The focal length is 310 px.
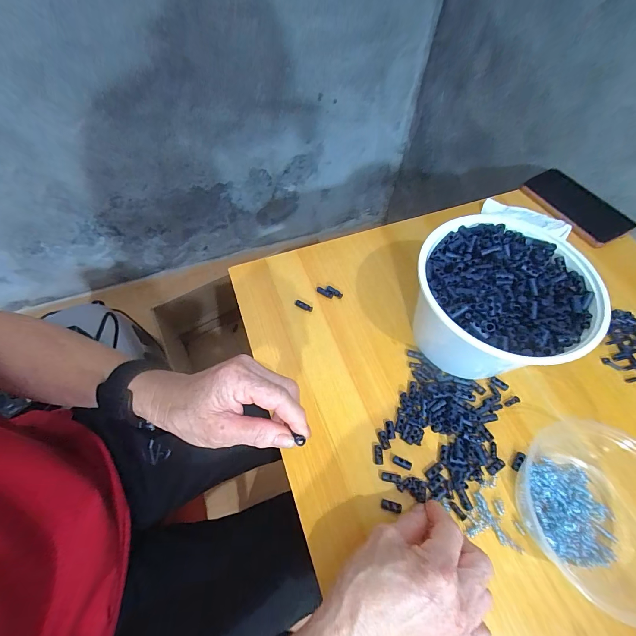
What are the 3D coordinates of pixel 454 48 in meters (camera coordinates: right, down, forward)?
(0.302, -0.597, 0.688)

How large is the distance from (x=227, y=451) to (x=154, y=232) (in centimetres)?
78.1

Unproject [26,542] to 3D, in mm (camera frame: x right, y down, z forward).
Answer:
(-216, 166, 230)

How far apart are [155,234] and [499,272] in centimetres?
94.1

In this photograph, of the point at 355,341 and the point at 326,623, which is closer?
the point at 326,623

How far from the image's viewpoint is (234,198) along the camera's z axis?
92.6 centimetres

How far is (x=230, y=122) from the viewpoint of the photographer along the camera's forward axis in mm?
777

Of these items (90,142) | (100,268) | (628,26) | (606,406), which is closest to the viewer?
(606,406)

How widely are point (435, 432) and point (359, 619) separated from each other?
176 millimetres

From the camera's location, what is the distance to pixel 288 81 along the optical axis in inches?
30.21

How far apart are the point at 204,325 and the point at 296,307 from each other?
1.770 feet

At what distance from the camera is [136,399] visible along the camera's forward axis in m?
0.257

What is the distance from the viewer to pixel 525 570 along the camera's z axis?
10.69 inches

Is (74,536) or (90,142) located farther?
(90,142)

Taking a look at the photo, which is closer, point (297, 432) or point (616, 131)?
point (297, 432)

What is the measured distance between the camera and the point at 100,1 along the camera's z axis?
21.40 inches

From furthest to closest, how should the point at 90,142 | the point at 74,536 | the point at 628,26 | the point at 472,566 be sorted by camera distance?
the point at 90,142, the point at 628,26, the point at 74,536, the point at 472,566

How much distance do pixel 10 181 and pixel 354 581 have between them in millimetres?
981

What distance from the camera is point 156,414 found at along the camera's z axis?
0.250m

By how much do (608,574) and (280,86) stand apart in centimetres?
100.0

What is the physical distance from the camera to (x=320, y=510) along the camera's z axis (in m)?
0.294

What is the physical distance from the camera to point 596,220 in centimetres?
46.7

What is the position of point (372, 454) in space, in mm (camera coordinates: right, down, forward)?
(56, 141, 318)
